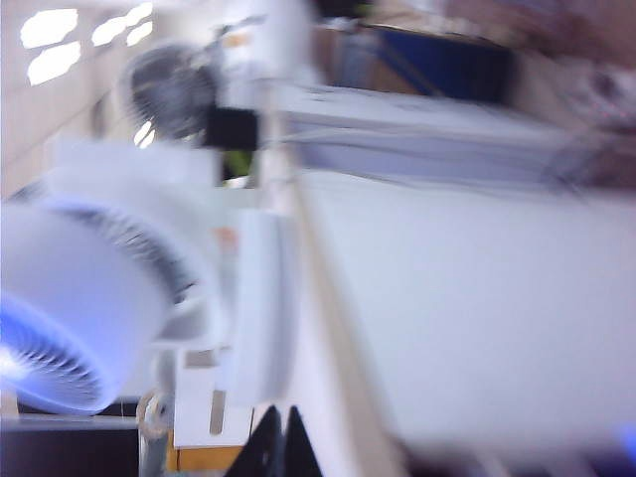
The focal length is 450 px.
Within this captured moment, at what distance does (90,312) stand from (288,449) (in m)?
0.338

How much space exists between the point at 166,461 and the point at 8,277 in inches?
21.45

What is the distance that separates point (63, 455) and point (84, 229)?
1.875ft

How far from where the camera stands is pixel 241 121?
909 millimetres

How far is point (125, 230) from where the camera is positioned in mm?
392

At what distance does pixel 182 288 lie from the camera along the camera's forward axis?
448 millimetres

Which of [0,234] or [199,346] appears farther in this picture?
[199,346]

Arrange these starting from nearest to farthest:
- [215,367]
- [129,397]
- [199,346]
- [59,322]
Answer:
1. [59,322]
2. [199,346]
3. [215,367]
4. [129,397]

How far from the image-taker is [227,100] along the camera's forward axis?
980 mm

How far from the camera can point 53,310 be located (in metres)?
0.348

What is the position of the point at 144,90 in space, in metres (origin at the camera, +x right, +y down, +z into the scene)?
(-0.394, -0.322, 1.000)

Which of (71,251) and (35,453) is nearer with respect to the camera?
(71,251)

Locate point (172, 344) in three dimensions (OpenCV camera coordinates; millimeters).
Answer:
(-177, 125, 530)

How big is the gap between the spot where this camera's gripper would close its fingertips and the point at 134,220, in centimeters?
33.3

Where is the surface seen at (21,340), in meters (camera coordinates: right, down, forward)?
(-0.254, 0.087, 0.381)

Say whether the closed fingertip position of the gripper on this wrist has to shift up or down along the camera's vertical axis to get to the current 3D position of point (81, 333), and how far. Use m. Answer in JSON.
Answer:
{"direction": "down", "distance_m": 0.039}

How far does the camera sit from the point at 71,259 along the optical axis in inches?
14.19

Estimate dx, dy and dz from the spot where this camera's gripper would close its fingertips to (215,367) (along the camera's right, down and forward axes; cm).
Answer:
(-15.5, 15.9, 58.7)

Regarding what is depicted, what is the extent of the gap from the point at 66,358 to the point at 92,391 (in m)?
0.050

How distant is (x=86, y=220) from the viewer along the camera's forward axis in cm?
38.1

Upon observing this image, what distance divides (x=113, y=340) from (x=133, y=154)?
24.69 inches

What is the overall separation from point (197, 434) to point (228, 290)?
420mm

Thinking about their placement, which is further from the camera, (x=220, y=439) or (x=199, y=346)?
(x=220, y=439)

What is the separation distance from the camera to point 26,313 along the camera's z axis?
1.136 ft

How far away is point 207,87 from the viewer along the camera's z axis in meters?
1.004

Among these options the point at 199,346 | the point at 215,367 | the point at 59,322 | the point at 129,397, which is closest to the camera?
the point at 59,322
